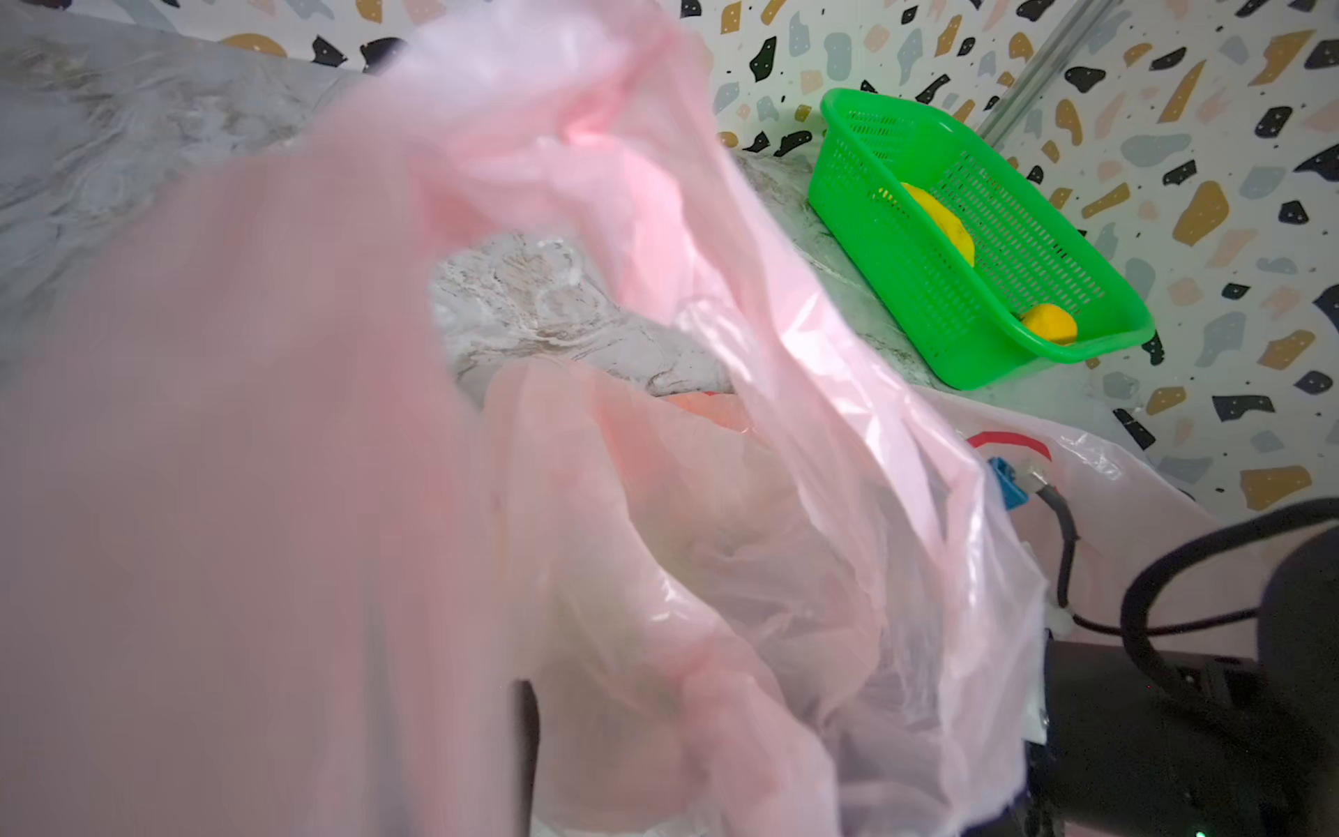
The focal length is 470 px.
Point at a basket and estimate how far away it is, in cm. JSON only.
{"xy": [895, 141], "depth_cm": 60.4}
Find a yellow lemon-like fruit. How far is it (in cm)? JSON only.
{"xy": [1048, 321], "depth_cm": 50.0}
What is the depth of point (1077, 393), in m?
0.556
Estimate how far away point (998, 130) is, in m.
0.701
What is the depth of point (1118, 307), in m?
0.502
